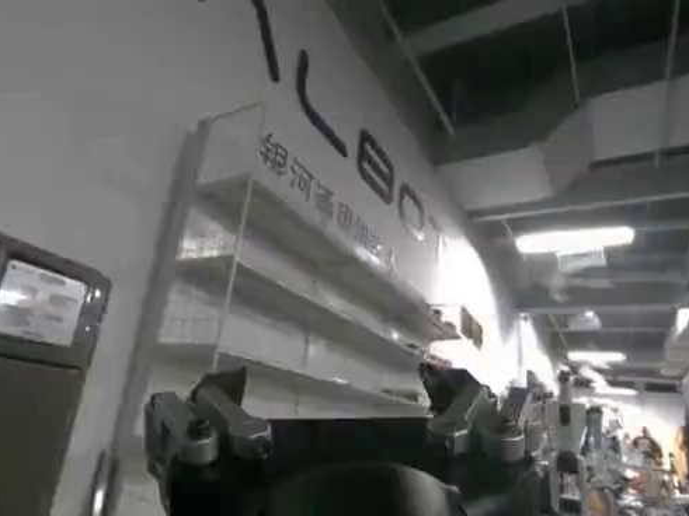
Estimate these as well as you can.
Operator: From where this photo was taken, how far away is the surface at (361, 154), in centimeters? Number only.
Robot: 350.3
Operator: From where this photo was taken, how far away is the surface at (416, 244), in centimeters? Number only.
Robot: 439.0
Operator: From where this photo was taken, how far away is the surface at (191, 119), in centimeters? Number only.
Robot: 198.2
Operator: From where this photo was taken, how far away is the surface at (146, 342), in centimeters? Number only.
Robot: 166.2
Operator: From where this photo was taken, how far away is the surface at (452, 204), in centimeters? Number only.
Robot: 563.1
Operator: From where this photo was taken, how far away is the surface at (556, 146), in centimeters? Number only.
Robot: 475.9
